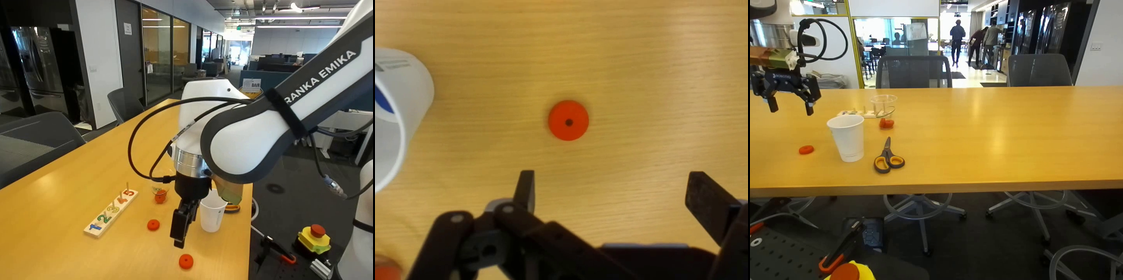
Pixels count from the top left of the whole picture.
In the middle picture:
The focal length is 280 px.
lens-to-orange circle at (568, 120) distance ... 262 millimeters
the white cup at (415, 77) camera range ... 197 millimeters
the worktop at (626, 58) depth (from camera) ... 251 millimeters
